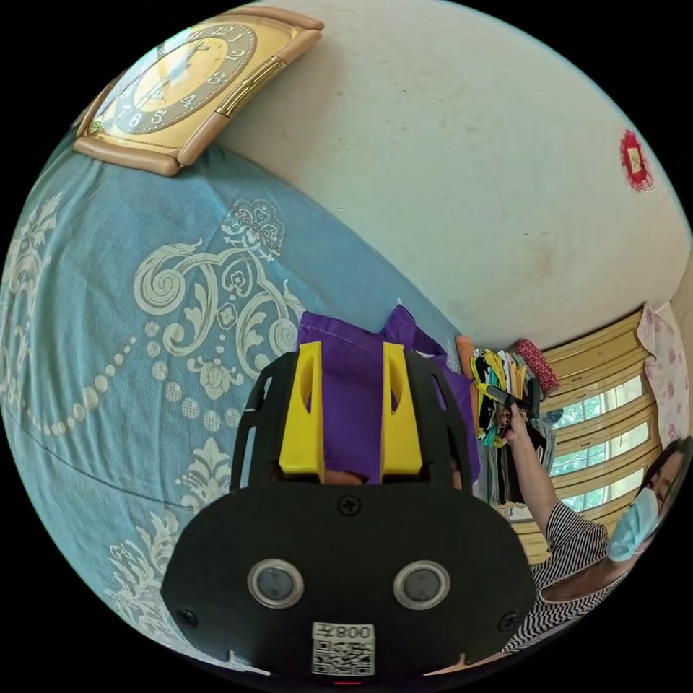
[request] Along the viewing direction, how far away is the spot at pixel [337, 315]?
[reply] The depth is 30.5 centimetres.
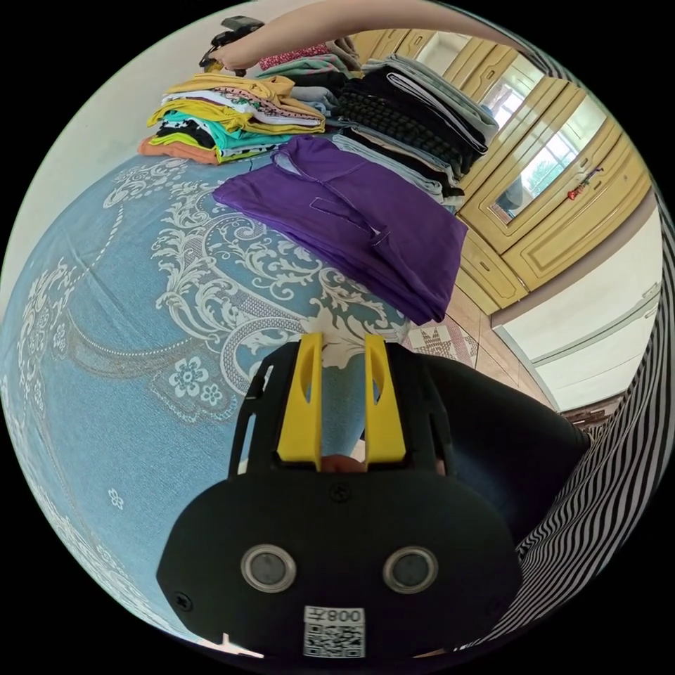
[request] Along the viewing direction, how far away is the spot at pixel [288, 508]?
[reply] The depth is 4.2 centimetres.
